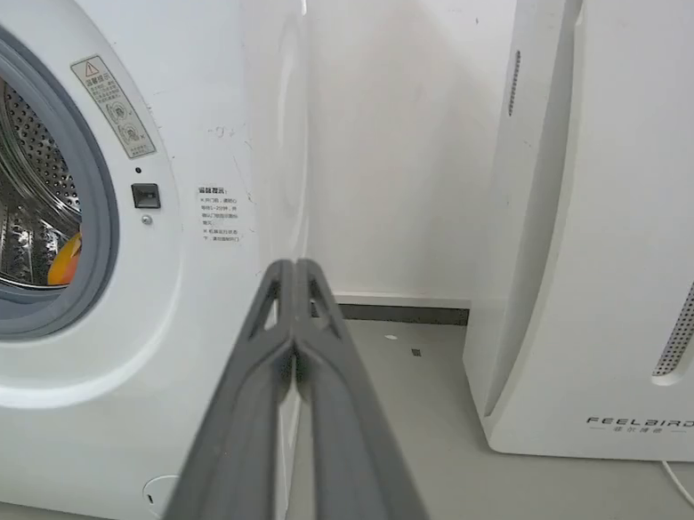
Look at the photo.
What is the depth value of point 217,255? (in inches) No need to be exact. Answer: Roughly 14 in from the viewpoint.
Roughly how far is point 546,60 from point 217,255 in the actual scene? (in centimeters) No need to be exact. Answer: I'd say 41 cm.
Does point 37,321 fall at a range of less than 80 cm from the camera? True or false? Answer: True.
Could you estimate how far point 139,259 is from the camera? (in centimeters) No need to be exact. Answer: Depth: 38 cm.
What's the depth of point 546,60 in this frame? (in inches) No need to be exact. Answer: 19 in from the camera.
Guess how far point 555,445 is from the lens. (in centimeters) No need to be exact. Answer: The camera is 69 cm from point 555,445.
